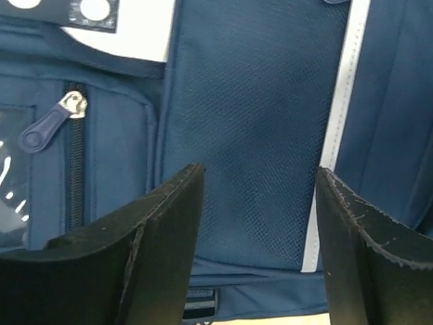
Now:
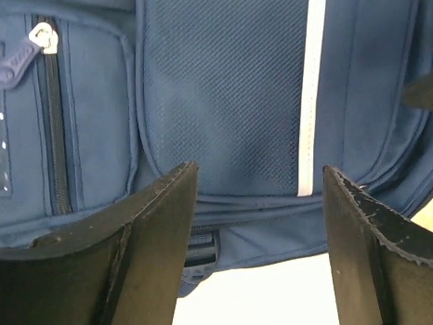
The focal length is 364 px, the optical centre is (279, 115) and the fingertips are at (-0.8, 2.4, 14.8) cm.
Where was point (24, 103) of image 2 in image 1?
[49, 166]
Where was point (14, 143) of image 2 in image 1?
[36, 202]
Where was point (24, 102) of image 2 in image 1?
[49, 165]
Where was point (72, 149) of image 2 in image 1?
[88, 209]
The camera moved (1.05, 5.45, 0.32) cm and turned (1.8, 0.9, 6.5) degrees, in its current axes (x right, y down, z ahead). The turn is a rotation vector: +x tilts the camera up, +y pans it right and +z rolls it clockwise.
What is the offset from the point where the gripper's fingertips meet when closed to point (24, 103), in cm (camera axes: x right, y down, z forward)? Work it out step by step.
Same point in image 1: (49, 166)
Lens distortion: small
Without the rotation = (49, 166) rotated by (-1.8, -0.9, -6.5) degrees = (48, 205)
Shift in y = 205 − 103 = 102 px
Pixels from centre = 205 − 115 = 90 px
Depth = (focal length × move down − pixels from centre × move ahead) ÷ shift = (364 × 5.45 − 90 × 0.32) ÷ 102 = (1983.8 − 28.8) ÷ 102 = 1955 ÷ 102 = 19.2 cm
Right of the camera ≈ -13.7 cm
Down from the camera ≈ -0.6 cm
From the fingertips = (right, down, depth) − fingertips = (-13.7, -0.6, 19.2) − (-0.8, 2.4, 14.8) = (-12.9, -3.0, 4.4) cm
Would closing now pinch that exact spot? no
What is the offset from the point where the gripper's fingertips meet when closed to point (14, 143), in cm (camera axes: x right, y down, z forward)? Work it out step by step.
Same point in image 1: (36, 202)
Lens distortion: small
Without the rotation = (36, 202) rotated by (-1.8, -0.9, -6.5) degrees = (38, 243)
Shift in y = 243 − 143 = 100 px
Pixels from centre = 243 − 115 = 128 px
Depth = (focal length × move down − pixels from centre × move ahead) ÷ shift = (364 × 5.45 − 128 × 0.32) ÷ 100 = (1983.8 − 40.96) ÷ 100 = 1942.84 ÷ 100 = 19.4 cm
Right of the camera ≈ -14.4 cm
Down from the camera ≈ 1.5 cm
From the fingertips = (right, down, depth) − fingertips = (-14.4, 1.5, 19.4) − (-0.8, 2.4, 14.8) = (-13.6, -0.9, 4.6) cm
Would closing now pinch that exact spot? no
